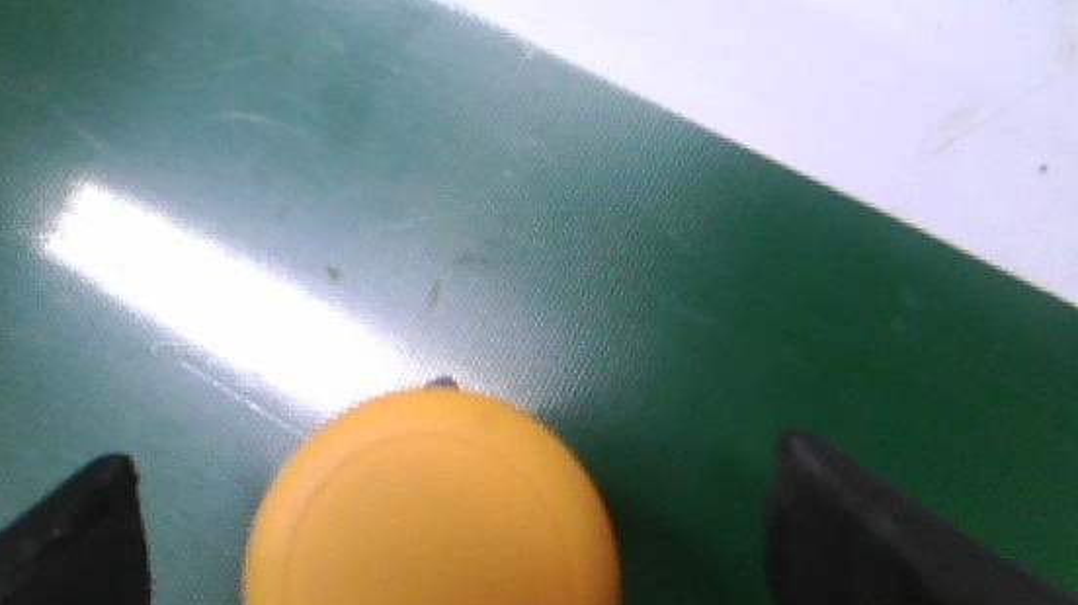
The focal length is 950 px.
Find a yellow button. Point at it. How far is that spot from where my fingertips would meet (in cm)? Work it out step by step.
Where the fingertips would meet: at (464, 518), depth ≈ 11.7 cm
Yellow button: at (434, 561), depth ≈ 9.7 cm
Forward = object depth - fingertip depth = 9.7 - 11.7 = -2.0 cm
Right of the fingertips ≈ -0.3 cm
Down from the fingertips ≈ -0.1 cm
Straight-line distance = √(forward² + right² + down²) = √((-2.0)² + (-0.3)² + (-0.1)²) = 2.0 cm
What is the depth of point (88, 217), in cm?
17.4
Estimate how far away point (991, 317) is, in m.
0.16
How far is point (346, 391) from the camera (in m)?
0.17
